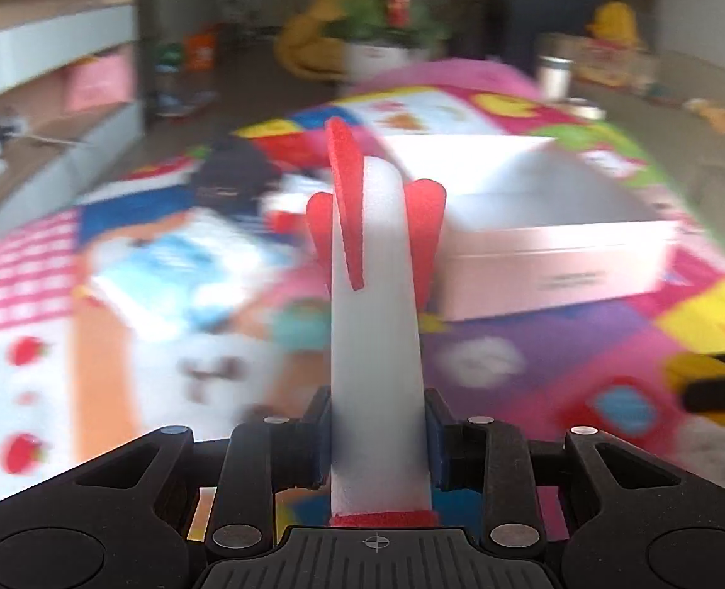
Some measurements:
Compare the depth of the white foam rocket @ (377, 324) and the point at (413, 109). Which is farther? Reply in plain English. The point at (413, 109) is further.
Compare the depth of the point at (673, 361) and the point at (205, 205). Which is farther? Reply in plain English. The point at (205, 205) is further.
Compare the depth of the point at (257, 369) and the point at (530, 500). Which is farther? Reply in plain English. The point at (257, 369) is further.
Compare the depth of the point at (323, 126) and the point at (362, 49). Which is farther? Reply in plain English. The point at (362, 49) is further.
